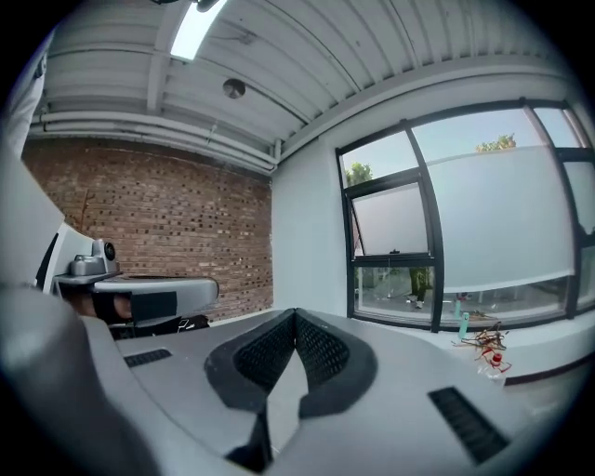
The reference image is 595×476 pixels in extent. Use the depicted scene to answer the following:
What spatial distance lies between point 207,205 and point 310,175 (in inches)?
53.29

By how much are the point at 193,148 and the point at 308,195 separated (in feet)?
5.243

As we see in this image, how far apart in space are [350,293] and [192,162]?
2526mm

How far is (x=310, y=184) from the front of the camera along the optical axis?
66.51 inches

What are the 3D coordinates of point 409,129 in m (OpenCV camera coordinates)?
(1.198, -1.166, 1.027)

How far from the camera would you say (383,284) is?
4.532 ft

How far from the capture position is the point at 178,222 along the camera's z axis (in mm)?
1294

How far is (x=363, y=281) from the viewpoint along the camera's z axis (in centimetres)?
154.8

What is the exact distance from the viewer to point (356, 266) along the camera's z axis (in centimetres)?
149.4

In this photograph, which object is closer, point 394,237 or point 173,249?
point 173,249

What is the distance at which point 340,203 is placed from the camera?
1.606m

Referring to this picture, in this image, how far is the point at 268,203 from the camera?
2206 millimetres

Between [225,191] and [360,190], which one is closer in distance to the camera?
[360,190]

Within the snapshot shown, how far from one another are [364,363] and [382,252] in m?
1.888

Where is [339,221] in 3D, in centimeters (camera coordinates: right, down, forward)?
(48.2, -19.4, 154.8)

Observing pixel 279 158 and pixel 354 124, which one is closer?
pixel 354 124

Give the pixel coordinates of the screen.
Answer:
(506, 219)

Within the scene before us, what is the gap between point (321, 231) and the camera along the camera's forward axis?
153.2cm
